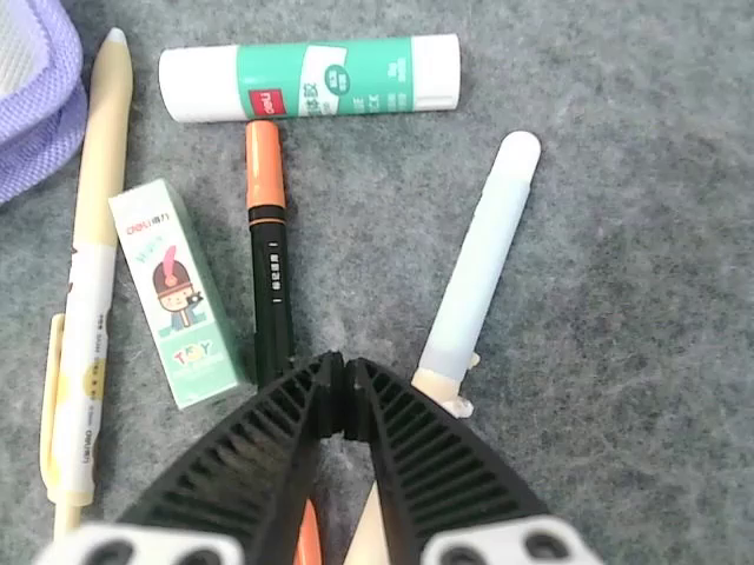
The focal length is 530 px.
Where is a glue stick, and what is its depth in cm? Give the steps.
Location: (231, 82)
Edge pixels: (161, 86), (459, 71)
Span in pixels = sqrt((459 - 161)^2 + (86 - 71)^2) = 298 px
True span ≈ 8.2 cm
Distance = focal length * true span / span in pixels = 530 * 8.2 / 298 = 14.6 cm
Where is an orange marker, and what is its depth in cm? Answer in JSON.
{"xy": [265, 193], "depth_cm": 14.7}
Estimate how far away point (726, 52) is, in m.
0.154
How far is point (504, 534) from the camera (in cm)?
7.2
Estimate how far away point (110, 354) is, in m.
0.150
